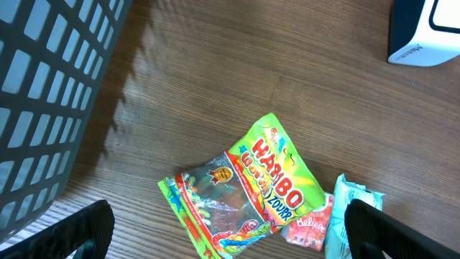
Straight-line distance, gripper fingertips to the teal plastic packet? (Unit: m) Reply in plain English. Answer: About 0.268 meters straight-line.
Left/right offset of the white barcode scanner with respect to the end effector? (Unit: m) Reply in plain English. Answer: Maybe 0.257 meters right.
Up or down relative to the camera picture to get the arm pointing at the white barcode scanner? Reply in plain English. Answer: Shift up, then it points at the white barcode scanner.
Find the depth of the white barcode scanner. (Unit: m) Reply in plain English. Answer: It's about 0.307 meters away.
